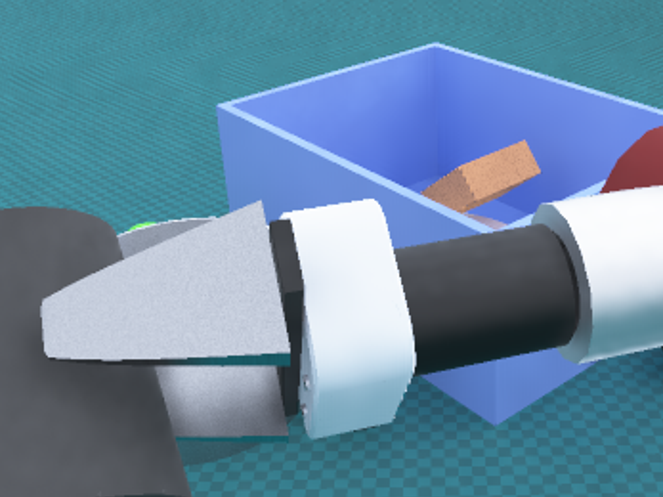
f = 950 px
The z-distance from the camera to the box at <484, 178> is 92.0 cm.
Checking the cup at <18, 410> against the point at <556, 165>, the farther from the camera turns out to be the point at <556, 165>.
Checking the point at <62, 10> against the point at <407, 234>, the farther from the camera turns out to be the point at <62, 10>.
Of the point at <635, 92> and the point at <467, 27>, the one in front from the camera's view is the point at <635, 92>.
